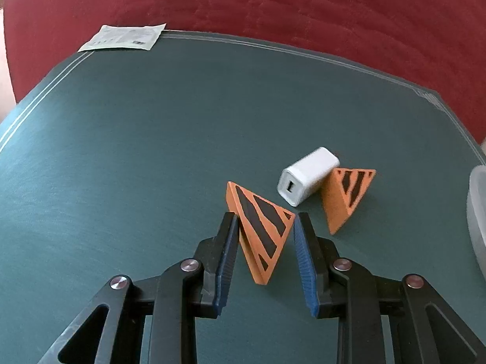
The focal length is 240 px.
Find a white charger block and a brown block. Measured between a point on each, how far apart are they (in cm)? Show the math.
White charger block: pixel (301, 178), depth ~ 16.0 cm
Brown block: pixel (344, 187), depth ~ 16.2 cm
Difference across the image ~ 3.2 cm
Depth difference = 16.2 - 16.0 = 0.2 cm
Straight-line distance = sqrt(difference across the image**2 + depth difference**2) = sqrt(3.2**2 + 0.2**2) = 3.2 cm
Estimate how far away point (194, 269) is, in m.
0.077
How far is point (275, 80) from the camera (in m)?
0.315
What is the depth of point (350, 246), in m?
0.159
